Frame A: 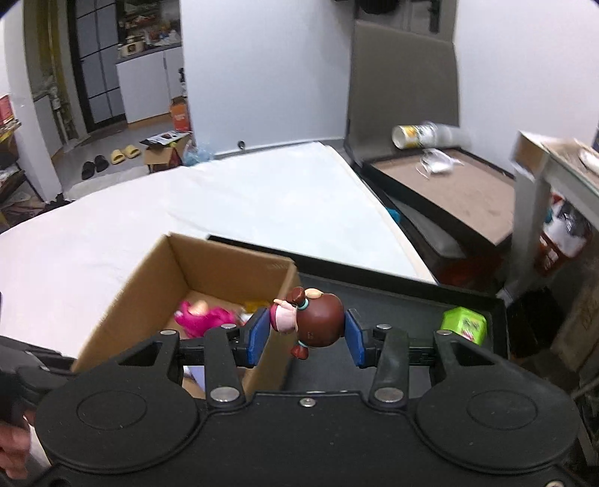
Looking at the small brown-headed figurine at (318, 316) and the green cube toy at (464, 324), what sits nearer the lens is the small brown-headed figurine.
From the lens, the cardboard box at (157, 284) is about 265 mm away.
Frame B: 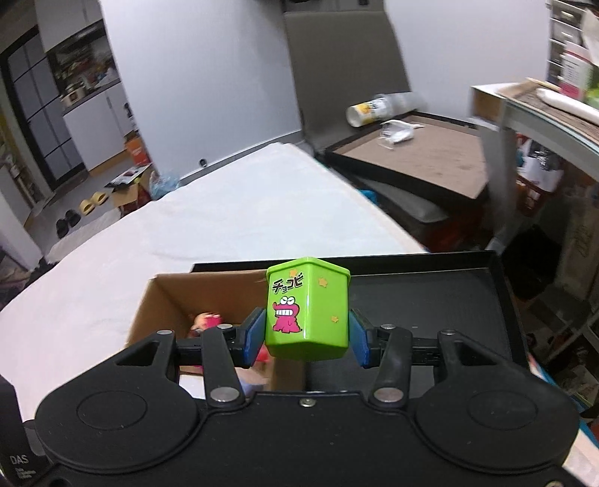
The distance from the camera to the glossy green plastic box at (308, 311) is 120 mm.
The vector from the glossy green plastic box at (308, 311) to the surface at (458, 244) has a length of 639 mm.
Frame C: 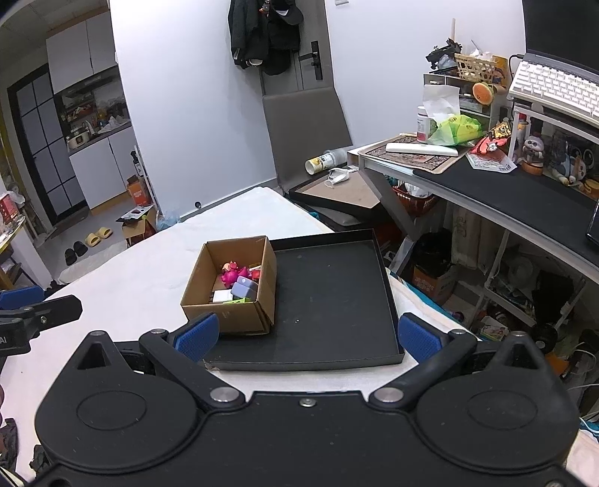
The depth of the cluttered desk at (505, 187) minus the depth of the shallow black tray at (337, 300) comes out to -142 mm.
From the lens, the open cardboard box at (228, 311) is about 460 mm away.
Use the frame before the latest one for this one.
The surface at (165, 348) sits 76 mm from the camera.
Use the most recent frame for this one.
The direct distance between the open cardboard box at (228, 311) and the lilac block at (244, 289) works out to 87 mm.
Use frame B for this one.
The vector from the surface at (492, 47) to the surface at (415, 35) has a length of 264 mm.
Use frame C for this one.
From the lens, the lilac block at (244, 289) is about 542 mm away.
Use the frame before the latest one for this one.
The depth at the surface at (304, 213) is 450 mm.
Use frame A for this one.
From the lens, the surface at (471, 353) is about 73 mm away.
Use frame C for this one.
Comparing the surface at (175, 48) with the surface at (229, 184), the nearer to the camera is the surface at (175, 48).
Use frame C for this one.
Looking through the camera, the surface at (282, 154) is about 1066 mm away.
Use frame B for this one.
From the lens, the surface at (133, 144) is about 1638 mm away.
